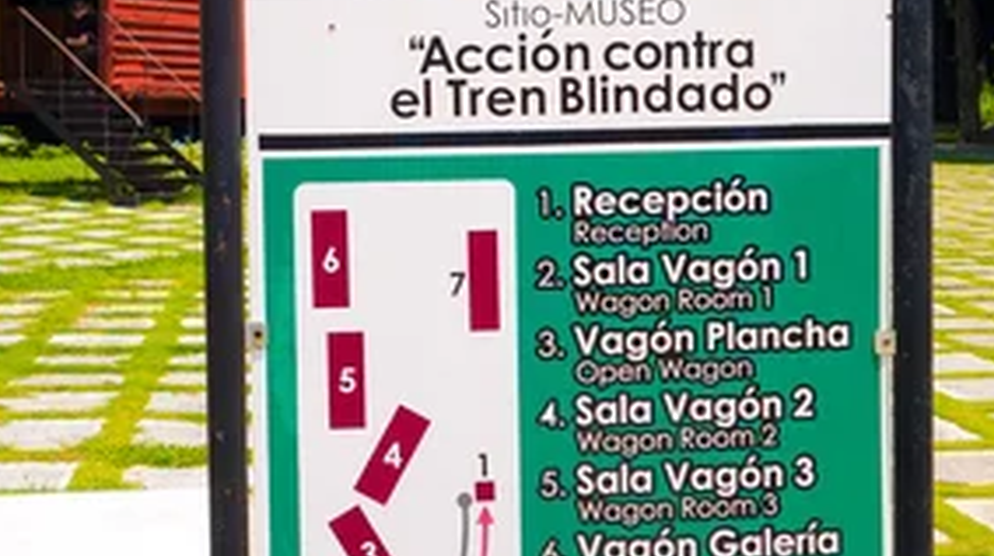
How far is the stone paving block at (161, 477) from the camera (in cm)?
566.0
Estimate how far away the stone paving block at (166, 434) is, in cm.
640.4
